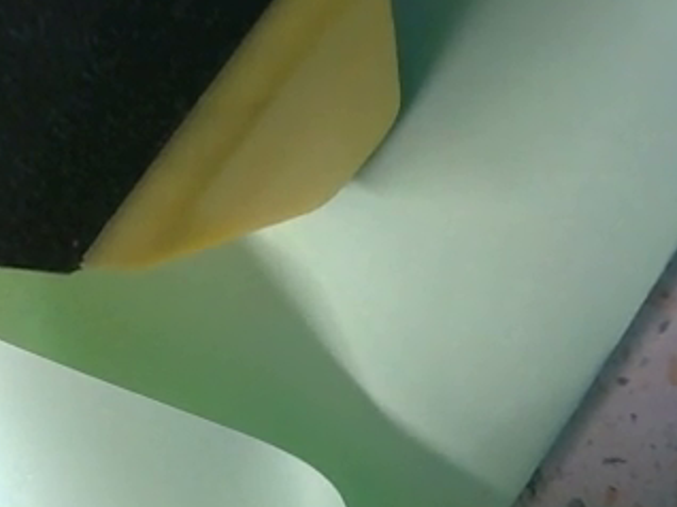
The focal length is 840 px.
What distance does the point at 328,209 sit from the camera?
101 millimetres

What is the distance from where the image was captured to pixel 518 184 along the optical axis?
0.301 ft

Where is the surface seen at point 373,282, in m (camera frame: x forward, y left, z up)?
(0.099, -0.004, -0.004)

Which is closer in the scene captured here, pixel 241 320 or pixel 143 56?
pixel 143 56

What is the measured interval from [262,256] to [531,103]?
0.122 feet

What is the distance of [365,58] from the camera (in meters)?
0.075

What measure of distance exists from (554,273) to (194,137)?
45 millimetres

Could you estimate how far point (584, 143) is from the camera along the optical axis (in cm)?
8.9

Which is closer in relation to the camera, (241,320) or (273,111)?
(273,111)

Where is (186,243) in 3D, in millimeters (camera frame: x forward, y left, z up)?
(71, 13, 1)

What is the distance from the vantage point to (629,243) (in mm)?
88

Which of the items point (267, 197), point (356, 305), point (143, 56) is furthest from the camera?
point (356, 305)

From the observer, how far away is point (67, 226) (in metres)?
0.064

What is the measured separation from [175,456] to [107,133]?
0.062 metres

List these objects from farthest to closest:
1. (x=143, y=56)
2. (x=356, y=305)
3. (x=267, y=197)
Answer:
(x=356, y=305) > (x=267, y=197) > (x=143, y=56)

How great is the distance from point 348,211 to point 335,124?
0.021 metres

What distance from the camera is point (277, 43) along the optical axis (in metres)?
0.063

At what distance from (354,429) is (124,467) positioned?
0.035m

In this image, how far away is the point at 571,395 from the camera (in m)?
0.092

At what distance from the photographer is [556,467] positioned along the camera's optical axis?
0.306ft

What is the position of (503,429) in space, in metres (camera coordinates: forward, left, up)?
(0.094, -0.019, -0.020)
